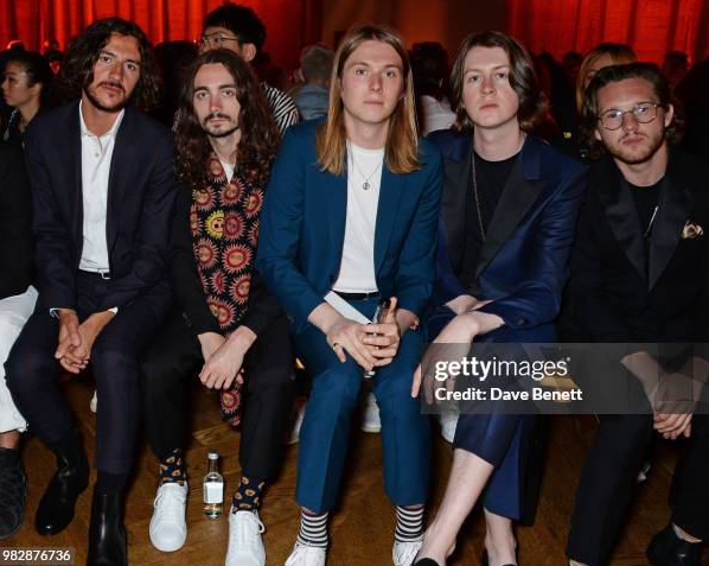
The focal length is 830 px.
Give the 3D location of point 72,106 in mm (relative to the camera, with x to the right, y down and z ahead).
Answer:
(-905, -568, 2655)

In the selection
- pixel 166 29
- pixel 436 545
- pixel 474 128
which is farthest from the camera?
pixel 166 29

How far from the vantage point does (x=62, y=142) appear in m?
2.58

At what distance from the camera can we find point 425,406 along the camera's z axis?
2.28 meters

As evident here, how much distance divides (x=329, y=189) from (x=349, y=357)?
20.1 inches

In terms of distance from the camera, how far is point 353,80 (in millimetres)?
2420

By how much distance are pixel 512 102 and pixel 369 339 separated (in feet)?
2.74

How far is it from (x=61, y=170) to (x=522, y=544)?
182 cm

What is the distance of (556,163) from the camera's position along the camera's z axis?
2.48 metres

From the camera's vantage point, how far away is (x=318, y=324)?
2373 mm

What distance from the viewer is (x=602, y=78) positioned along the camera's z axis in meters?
2.52

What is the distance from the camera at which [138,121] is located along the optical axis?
2633 mm

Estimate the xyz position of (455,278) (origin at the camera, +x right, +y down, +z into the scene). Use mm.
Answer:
(315, -15, 2570)

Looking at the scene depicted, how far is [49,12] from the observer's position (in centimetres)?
907

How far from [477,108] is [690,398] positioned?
103cm

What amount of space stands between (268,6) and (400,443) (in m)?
8.29

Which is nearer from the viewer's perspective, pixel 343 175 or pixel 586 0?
pixel 343 175

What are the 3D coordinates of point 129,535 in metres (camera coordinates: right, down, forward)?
(-0.66, 0.75, 2.44)

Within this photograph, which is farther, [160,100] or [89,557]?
[160,100]

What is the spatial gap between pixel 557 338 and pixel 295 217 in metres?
0.89

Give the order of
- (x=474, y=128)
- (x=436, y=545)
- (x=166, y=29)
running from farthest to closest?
(x=166, y=29)
(x=474, y=128)
(x=436, y=545)

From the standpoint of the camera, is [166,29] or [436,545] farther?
[166,29]

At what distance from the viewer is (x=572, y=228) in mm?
2481
